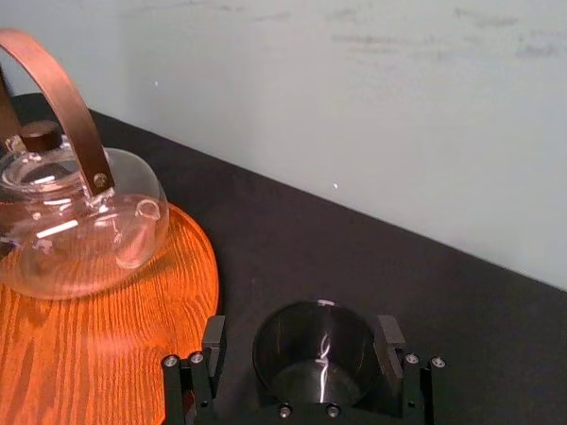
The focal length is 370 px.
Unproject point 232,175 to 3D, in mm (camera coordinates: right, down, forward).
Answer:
(-63, -46, 465)

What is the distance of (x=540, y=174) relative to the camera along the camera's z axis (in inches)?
10.94

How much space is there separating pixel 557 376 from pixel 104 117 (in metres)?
0.701

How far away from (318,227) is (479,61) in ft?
0.638

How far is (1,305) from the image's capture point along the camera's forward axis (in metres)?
0.298

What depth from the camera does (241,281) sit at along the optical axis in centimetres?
31.4

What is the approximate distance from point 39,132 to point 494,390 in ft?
1.166

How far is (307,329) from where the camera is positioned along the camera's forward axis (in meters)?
0.229

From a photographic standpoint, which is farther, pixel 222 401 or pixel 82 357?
pixel 82 357

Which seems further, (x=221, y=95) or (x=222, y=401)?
(x=221, y=95)

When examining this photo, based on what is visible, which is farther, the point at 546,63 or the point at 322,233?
the point at 322,233

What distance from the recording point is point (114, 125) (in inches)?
24.50

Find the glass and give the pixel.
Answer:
(315, 356)

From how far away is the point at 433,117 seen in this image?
0.308 metres

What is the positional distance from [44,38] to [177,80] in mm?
372

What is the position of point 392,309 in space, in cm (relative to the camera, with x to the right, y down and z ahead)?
(8.4, 7.5, 28.4)

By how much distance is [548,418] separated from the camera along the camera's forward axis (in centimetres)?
21.3

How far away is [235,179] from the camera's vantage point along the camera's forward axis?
1.495 feet
